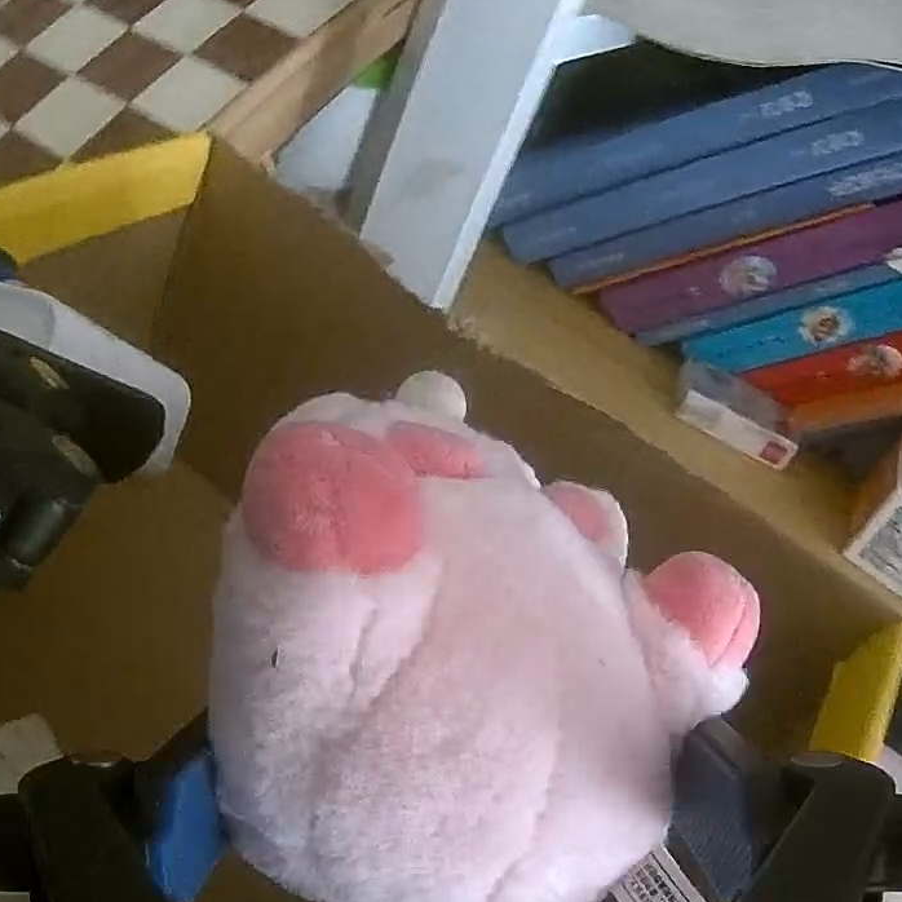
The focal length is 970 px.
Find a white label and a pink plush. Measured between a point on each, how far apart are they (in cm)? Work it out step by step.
White label: pixel (672, 897), depth: about 11.9 cm
Pink plush: pixel (440, 672), depth: about 10.5 cm
Offset in the image plane: about 4.7 cm
Depth offset = 11.9 - 10.5 = 1.4 cm
Total distance = sqrt(offset in the image plane^2 + depth offset^2) = sqrt(4.7^2 + 1.4^2) = 4.9 cm
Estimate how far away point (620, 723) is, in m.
0.114
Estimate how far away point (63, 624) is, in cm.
26.6
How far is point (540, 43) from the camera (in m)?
0.291
